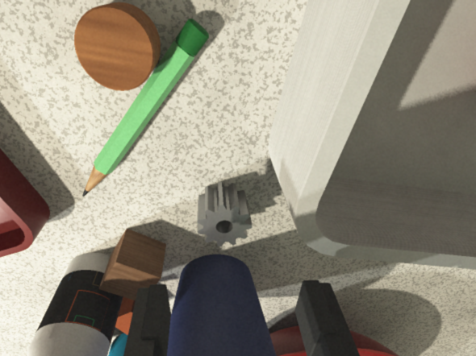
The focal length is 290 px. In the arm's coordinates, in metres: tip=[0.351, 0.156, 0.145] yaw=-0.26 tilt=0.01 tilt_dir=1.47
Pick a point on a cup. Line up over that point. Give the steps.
Cup: at (219, 329)
Spot straight below the gripper: (225, 202)
Offset right in the image ≈ -0.006 m
Offset up in the image ≈ -0.039 m
Image right, in the arm's axes = (cos(yaw), sin(yaw)) = (cos(-0.26), sin(-0.26)) = (0.966, -0.257)
Image up, in the arm's axes = (-sin(yaw), cos(yaw)) = (0.257, 0.966)
Move = offset right * image right + offset up * image up = -0.006 * (0.966, -0.257) + (-0.039) * (0.257, 0.966) = (-0.016, -0.036) m
Goal = tip + move = (0.351, 0.156) + (-0.016, -0.036) = (0.335, 0.120) m
Length of the move = sqrt((-0.016)^2 + (-0.036)^2) = 0.039 m
Lined up already (within 0.02 m)? 0.039 >= 0.02, so no
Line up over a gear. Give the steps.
Gear: at (223, 209)
Spot straight below the gripper: (225, 202)
Offset right in the image ≈ -0.002 m
Offset up in the image ≈ 0.013 m, ignoring height (the point only appears below the landing spot because of the viewpoint)
Image right, in the arm's axes = (cos(yaw), sin(yaw)) = (cos(-0.26), sin(-0.26)) = (0.966, -0.257)
Image up, in the arm's axes = (-sin(yaw), cos(yaw)) = (0.257, 0.966)
Move = offset right * image right + offset up * image up = -0.002 * (0.966, -0.257) + 0.013 * (0.257, 0.966) = (0.001, 0.013) m
Goal = tip + move = (0.351, 0.156) + (0.001, 0.013) = (0.352, 0.169) m
Length of the move = sqrt(0.001^2 + 0.013^2) = 0.013 m
Lined up already (within 0.02 m)? 0.013 < 0.02, so yes
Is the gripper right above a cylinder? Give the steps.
Cylinder: at (117, 45)
Spot straight below the gripper: (225, 202)
Offset right in the image ≈ -0.044 m
Offset up in the image ≈ 0.091 m
Image right, in the arm's axes = (cos(yaw), sin(yaw)) = (cos(-0.26), sin(-0.26)) = (0.966, -0.257)
Image up, in the arm's axes = (-sin(yaw), cos(yaw)) = (0.257, 0.966)
Move = offset right * image right + offset up * image up = -0.044 * (0.966, -0.257) + 0.091 * (0.257, 0.966) = (-0.019, 0.099) m
Goal = tip + move = (0.351, 0.156) + (-0.019, 0.099) = (0.332, 0.255) m
Length of the move = sqrt((-0.019)^2 + 0.099^2) = 0.101 m
Lined up (within 0.02 m)? 0.101 >= 0.02, so no
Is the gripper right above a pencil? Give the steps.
Pencil: at (148, 100)
Spot straight below the gripper: (225, 202)
Offset right in the image ≈ -0.036 m
Offset up in the image ≈ 0.067 m
Image right, in the arm's axes = (cos(yaw), sin(yaw)) = (cos(-0.26), sin(-0.26)) = (0.966, -0.257)
Image up, in the arm's axes = (-sin(yaw), cos(yaw)) = (0.257, 0.966)
Move = offset right * image right + offset up * image up = -0.036 * (0.966, -0.257) + 0.067 * (0.257, 0.966) = (-0.018, 0.074) m
Goal = tip + move = (0.351, 0.156) + (-0.018, 0.074) = (0.333, 0.230) m
Length of the move = sqrt((-0.018)^2 + 0.074^2) = 0.076 m
Lined up (within 0.02 m)? 0.076 >= 0.02, so no
